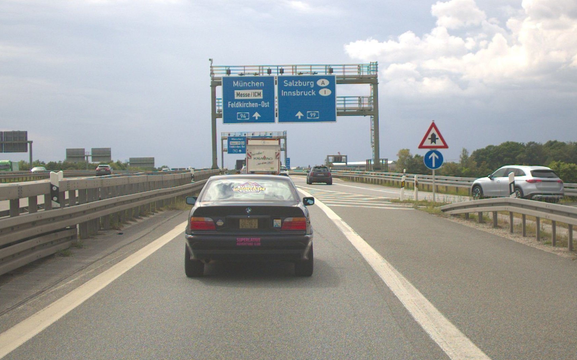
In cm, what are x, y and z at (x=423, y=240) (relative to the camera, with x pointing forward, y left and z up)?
(2236, -260, -116)

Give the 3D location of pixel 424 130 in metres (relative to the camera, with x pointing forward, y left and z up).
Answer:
(43.57, -5.09, 1.85)

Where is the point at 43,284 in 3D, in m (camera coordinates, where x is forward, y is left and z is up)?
(14.27, 3.00, -1.28)

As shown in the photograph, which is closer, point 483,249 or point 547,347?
point 547,347

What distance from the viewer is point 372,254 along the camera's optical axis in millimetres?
18885

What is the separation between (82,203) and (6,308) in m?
9.66

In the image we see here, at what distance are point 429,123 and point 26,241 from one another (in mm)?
29205

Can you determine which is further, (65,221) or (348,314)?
(65,221)

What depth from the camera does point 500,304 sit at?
1241 centimetres

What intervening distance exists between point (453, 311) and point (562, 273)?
470 centimetres

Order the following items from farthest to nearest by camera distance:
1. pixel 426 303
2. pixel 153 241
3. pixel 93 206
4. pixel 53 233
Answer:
pixel 153 241, pixel 93 206, pixel 53 233, pixel 426 303

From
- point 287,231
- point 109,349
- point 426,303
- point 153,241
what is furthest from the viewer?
point 153,241

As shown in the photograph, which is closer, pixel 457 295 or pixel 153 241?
pixel 457 295

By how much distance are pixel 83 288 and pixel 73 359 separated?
16.6 feet

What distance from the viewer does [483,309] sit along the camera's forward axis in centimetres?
1196

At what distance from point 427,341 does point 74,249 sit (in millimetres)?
9856

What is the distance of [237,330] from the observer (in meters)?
10.6

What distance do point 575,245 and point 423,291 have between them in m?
8.73

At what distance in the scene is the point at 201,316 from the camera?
37.2 ft

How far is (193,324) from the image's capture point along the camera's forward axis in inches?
426

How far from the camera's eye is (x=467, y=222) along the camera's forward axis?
28.8 meters

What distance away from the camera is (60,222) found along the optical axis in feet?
56.7

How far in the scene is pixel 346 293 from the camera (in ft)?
44.3
